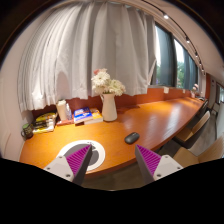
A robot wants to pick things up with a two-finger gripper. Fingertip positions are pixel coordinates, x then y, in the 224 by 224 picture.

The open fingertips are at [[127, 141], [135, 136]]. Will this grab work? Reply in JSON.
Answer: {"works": false, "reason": "too_narrow"}

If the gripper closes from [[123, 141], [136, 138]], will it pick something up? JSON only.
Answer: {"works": false, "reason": "finger_hits_object"}

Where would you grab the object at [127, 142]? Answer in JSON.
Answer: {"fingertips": [[124, 137], [133, 145]]}

